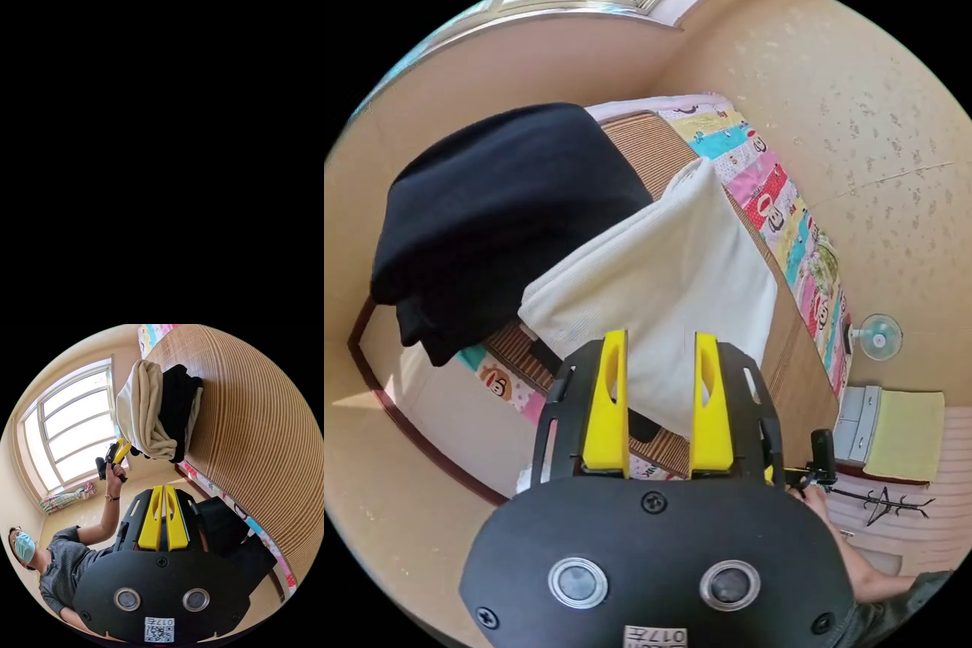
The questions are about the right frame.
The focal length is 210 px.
Query: depth from camera for the spot at pixel <713, 434>
Reply in plain English.
Result: I'd say 6.7 cm.
Query: How much distance separates the camera from the spot at pixel <727, 419>? Reply in plain English.
Result: Maybe 7.2 cm.
Query: Please tell me the depth of the spot at pixel <596, 519> as seen from the camera. Reply in plain English.
Result: 3.8 cm.
Query: I want to know how far the spot at pixel <576, 395> is from the spot at pixel <596, 519>. Reply in plain English.
Result: Roughly 5.1 cm in a straight line.
Query: Give the depth of the spot at pixel <576, 395> relative to the camera. Reply in plain English.
Result: Depth: 8.3 cm.
